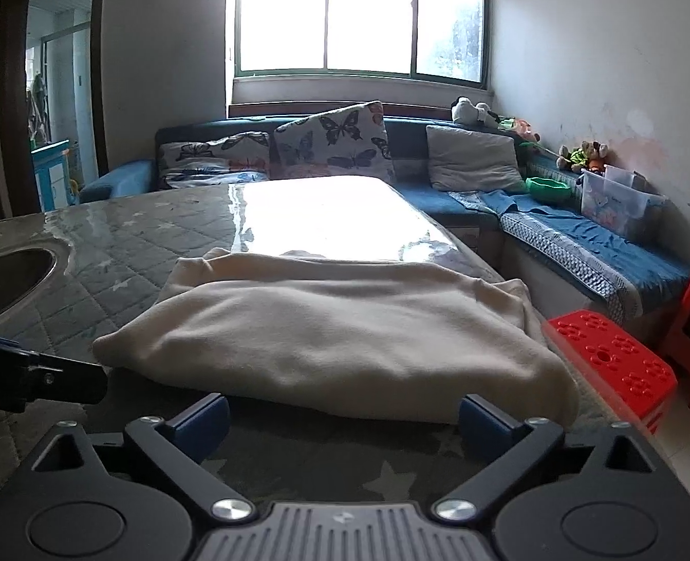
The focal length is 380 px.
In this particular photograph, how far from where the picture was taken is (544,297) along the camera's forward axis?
137.0 centimetres

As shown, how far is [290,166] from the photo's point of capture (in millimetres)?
1906

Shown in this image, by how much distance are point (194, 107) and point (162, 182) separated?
1.735ft

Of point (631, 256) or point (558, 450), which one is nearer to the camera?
point (558, 450)

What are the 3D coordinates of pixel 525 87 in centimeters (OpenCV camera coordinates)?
(128.6, -141.0, 224.9)

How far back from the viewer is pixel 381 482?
150 mm

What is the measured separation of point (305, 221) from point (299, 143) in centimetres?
158.5

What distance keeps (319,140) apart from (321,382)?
6.174ft

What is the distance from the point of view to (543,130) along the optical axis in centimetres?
218.0

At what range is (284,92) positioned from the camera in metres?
2.44

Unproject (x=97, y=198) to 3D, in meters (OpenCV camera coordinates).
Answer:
(-0.974, -0.342, 1.245)

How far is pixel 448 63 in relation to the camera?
2644 mm

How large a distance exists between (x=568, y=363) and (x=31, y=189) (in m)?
2.99

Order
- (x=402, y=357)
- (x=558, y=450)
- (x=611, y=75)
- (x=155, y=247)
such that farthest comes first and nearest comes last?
(x=611, y=75), (x=155, y=247), (x=402, y=357), (x=558, y=450)

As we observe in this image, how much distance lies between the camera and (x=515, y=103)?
7.927ft

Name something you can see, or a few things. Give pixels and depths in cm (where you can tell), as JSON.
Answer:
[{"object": "clear bin", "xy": [610, 202]}, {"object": "garment", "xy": [343, 340], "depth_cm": 21.2}]

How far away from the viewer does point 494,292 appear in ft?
0.93

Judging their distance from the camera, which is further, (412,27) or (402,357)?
(412,27)
